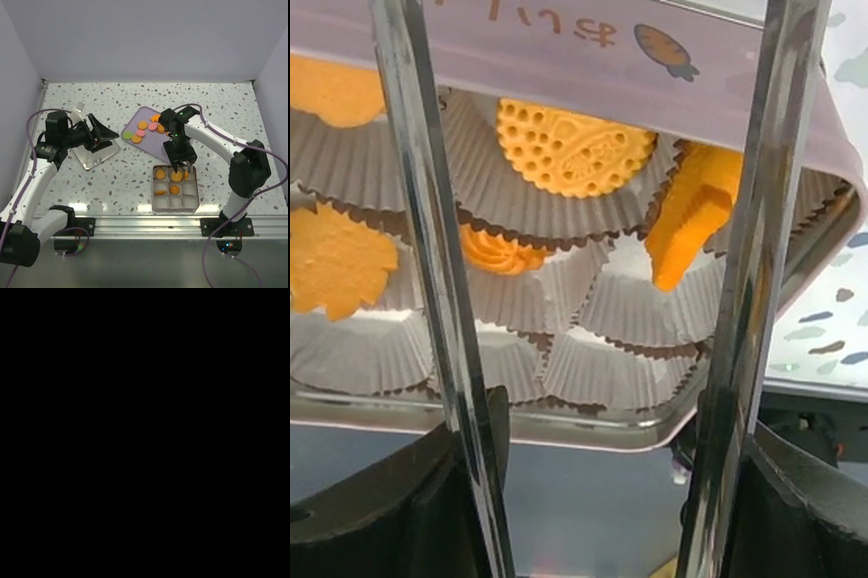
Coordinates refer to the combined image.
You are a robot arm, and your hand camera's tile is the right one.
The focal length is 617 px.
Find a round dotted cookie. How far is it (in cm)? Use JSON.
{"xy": [573, 147], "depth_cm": 18.5}
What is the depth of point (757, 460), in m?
0.097
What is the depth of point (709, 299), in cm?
25.2
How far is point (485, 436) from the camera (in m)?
0.115
